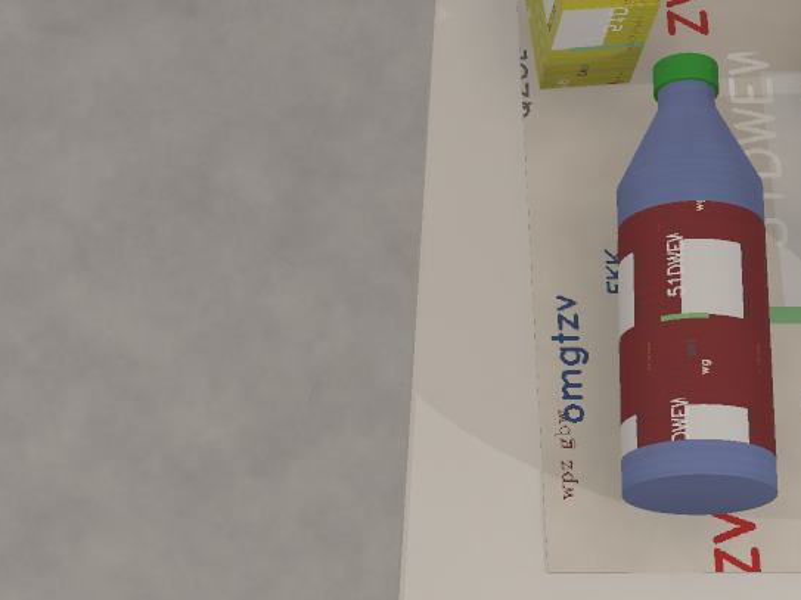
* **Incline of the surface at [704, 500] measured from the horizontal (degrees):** 90 degrees
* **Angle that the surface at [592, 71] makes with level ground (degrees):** 90 degrees
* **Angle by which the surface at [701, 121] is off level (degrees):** 26 degrees
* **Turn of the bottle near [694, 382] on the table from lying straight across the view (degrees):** 88 degrees
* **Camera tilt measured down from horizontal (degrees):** 68 degrees
